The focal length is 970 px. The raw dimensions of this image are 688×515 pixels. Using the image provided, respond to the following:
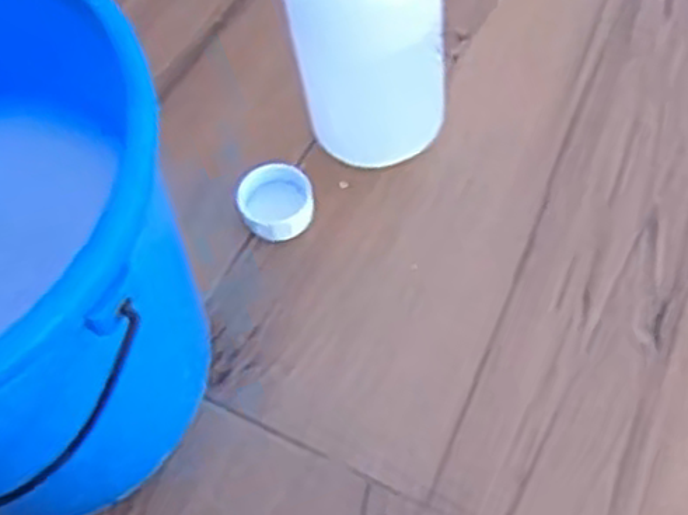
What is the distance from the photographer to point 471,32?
745 millimetres

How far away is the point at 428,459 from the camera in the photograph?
587mm

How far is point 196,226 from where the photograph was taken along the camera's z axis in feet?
2.283

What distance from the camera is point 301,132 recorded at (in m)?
0.718

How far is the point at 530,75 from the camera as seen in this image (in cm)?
71.8

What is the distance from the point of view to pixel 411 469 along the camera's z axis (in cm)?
58.6

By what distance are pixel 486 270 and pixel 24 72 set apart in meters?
0.307

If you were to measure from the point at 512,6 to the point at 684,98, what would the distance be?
0.154 meters

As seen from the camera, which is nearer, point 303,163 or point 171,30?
point 303,163

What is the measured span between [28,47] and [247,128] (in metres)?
0.213

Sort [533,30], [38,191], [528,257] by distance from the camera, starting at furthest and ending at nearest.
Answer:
1. [533,30]
2. [528,257]
3. [38,191]

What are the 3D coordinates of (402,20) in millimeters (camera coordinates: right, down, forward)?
(35, -140, 574)

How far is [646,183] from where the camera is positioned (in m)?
0.654

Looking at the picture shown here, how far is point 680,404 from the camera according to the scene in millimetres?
586

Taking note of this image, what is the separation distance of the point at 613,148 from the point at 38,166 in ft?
1.244

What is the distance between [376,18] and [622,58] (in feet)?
0.766

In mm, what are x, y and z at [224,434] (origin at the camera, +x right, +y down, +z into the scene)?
(-74, 111, 611)

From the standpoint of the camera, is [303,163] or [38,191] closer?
[38,191]

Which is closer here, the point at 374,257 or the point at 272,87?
the point at 374,257

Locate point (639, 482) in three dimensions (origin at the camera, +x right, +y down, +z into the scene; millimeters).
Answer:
(178, 135, 566)

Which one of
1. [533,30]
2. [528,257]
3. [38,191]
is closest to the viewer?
[38,191]

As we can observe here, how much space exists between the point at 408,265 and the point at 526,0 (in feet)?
0.823

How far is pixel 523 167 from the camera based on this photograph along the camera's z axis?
2.236 ft
